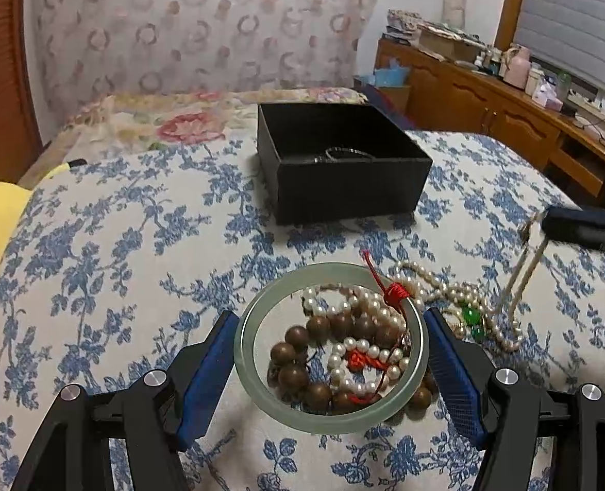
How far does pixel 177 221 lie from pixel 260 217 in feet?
0.230

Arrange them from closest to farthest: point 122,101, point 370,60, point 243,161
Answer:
1. point 243,161
2. point 122,101
3. point 370,60

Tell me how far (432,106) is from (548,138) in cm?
78.8

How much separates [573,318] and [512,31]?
209.2cm

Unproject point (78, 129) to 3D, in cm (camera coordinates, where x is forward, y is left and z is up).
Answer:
(91.4, 85.5, 41.8)

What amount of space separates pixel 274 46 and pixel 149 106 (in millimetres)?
1084

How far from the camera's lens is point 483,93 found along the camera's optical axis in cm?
128.1

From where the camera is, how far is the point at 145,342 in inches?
6.66

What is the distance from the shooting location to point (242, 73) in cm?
186.1

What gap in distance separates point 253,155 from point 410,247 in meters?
0.192

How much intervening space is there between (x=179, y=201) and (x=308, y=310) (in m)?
0.155

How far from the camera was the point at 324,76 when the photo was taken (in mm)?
2023

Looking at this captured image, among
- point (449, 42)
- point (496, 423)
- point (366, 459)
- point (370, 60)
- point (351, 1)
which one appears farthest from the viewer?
point (370, 60)

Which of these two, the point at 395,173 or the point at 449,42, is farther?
the point at 449,42

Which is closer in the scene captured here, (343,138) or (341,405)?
(341,405)

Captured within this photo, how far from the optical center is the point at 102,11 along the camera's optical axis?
1.217 m

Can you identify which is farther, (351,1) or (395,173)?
(351,1)

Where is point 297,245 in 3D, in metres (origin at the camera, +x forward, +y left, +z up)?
(0.238, 0.004, 0.000)

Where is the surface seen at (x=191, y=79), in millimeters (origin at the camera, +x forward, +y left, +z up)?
(1765, 743, 1060)

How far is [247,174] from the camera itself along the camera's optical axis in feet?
0.988

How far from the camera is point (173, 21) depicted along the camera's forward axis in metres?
1.457

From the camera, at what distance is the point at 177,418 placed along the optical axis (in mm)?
65

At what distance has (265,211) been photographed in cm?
26.4
